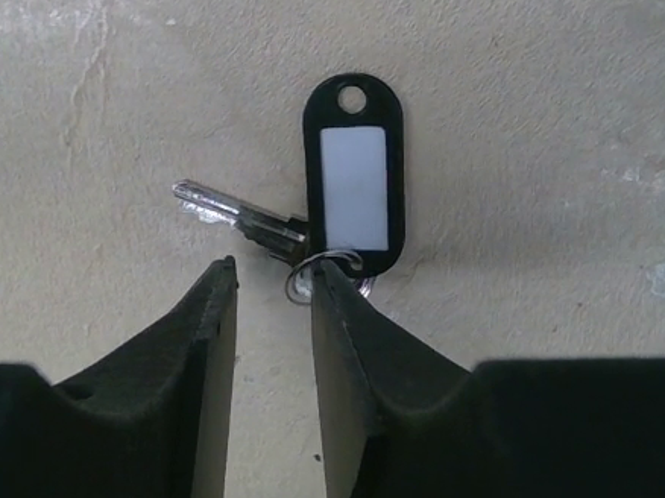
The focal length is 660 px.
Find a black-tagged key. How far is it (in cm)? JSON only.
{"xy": [352, 119], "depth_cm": 14.6}
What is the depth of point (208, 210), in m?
0.16
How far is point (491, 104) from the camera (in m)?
0.14
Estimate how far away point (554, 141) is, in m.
0.14
